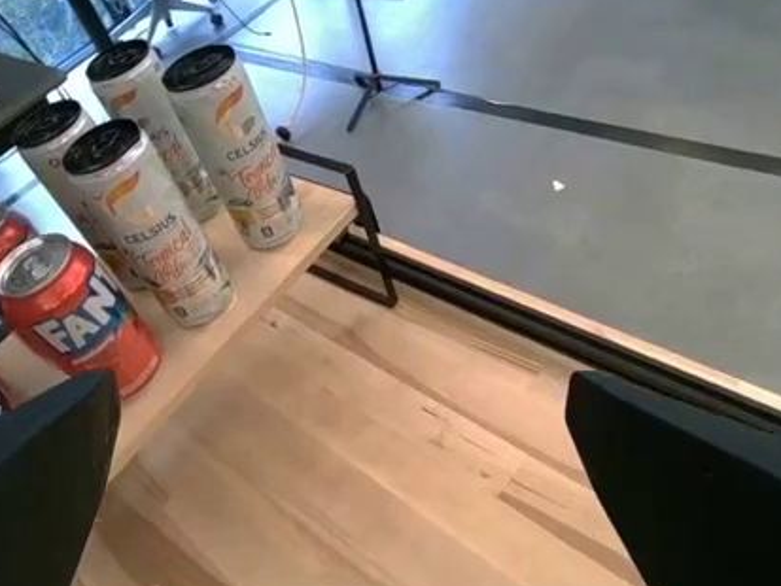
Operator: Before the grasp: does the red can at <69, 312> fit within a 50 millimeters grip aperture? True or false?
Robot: false
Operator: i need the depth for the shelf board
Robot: roughly 497 millimeters
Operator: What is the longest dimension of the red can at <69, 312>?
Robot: roughly 127 millimeters
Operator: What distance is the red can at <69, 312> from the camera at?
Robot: roughly 376 millimeters
